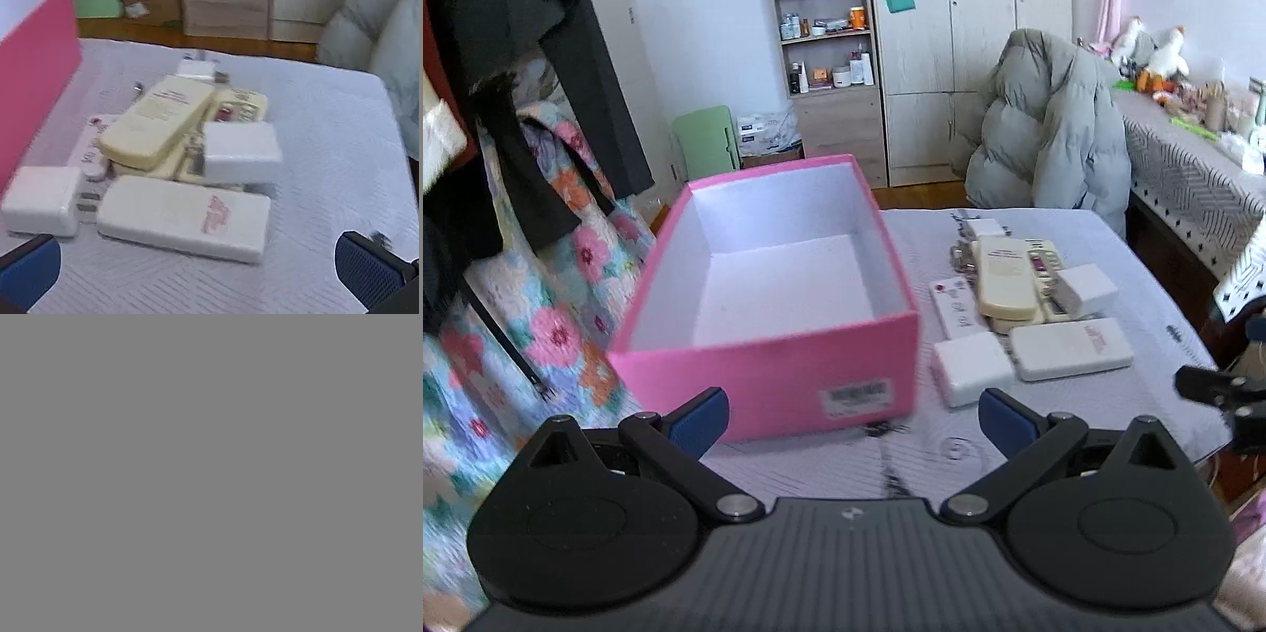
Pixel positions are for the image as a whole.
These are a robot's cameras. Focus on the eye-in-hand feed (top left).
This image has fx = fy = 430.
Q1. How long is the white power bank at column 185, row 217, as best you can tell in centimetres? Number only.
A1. 12.2

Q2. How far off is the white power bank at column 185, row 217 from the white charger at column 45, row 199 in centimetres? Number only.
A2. 10.1

